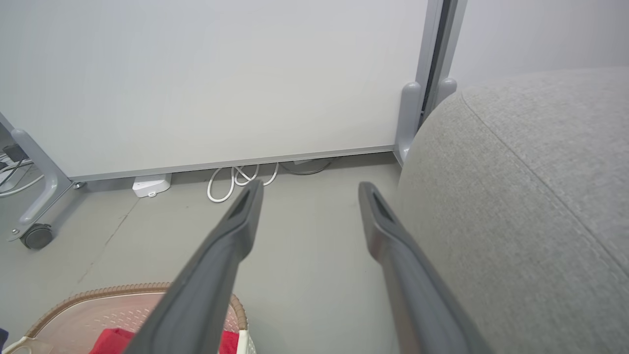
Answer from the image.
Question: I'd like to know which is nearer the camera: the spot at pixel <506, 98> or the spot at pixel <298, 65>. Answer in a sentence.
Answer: It looks like the spot at pixel <506, 98> is nearer.

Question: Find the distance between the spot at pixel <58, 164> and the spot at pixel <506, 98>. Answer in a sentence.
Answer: My estimate is 98.5 cm.

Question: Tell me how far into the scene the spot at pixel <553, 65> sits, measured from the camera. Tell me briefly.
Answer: Depth: 49.9 cm.

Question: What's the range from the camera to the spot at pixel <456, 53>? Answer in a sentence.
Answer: That's 48.7 cm.

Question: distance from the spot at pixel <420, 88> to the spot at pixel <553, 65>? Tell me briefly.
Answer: Approximately 30.1 cm.

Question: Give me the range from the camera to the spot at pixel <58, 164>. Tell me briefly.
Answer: Roughly 63.5 cm from the viewpoint.

